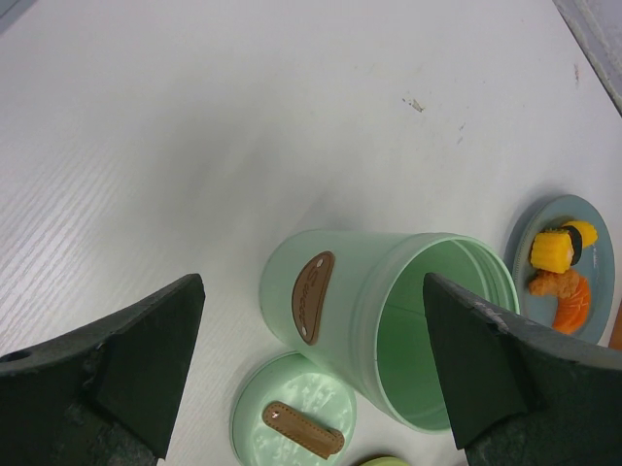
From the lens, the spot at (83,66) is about 9.7 in away.
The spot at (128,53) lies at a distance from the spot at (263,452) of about 12.1 in.
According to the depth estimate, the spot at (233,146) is 11.6 in from the camera.
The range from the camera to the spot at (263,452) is 11.3 in.
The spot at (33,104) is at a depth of 9.2 in.
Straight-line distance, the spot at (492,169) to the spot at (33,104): 16.7 in.
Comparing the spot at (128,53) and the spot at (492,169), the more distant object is the spot at (492,169).
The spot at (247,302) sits 11.9 in from the camera.
